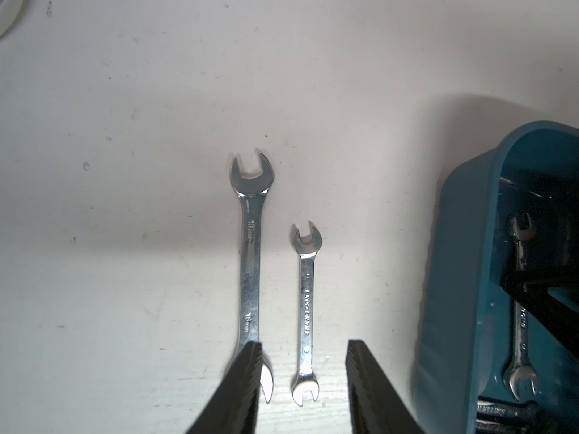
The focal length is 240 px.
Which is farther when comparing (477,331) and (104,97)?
(104,97)

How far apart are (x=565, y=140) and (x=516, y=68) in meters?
0.11

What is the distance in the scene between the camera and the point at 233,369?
0.261 ft

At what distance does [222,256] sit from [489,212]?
180 mm

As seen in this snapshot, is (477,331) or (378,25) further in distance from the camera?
(378,25)

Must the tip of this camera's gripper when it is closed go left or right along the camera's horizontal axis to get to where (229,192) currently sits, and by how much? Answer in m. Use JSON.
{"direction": "left", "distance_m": 0.052}

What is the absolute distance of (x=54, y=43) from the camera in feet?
0.60

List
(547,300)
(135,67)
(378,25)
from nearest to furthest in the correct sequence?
(547,300) → (135,67) → (378,25)

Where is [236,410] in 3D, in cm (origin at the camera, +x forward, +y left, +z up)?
(6.8, 1.4, -4.9)

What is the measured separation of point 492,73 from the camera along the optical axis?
0.732ft

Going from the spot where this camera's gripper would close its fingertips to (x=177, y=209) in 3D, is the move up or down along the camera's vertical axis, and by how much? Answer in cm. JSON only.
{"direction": "up", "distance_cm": 5.4}

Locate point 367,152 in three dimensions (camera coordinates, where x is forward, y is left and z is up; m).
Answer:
(0.203, -0.068, 0.052)

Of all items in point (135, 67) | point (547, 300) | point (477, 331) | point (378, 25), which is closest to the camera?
point (477, 331)

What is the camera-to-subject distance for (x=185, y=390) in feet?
0.58

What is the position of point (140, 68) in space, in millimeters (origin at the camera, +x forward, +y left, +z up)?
(189, 110, 104)

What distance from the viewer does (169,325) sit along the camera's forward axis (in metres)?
0.18

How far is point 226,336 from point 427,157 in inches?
8.51

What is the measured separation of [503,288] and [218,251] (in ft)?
0.80

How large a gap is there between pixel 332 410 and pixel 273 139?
0.20m

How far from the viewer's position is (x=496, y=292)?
204mm

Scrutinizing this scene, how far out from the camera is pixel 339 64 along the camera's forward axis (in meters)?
0.21

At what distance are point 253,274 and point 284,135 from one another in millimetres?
105

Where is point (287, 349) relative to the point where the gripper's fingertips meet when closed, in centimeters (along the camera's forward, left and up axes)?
(8.9, 0.8, -4.4)

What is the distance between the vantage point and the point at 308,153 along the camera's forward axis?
19.7cm

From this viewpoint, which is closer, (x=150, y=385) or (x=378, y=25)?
(x=150, y=385)

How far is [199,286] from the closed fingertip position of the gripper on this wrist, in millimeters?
111

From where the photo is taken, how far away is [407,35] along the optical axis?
216 millimetres
